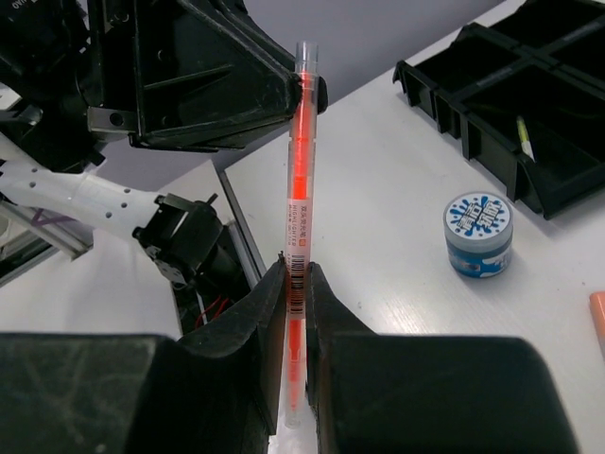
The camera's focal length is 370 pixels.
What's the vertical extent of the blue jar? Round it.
7 centimetres
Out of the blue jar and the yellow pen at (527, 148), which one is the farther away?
The yellow pen
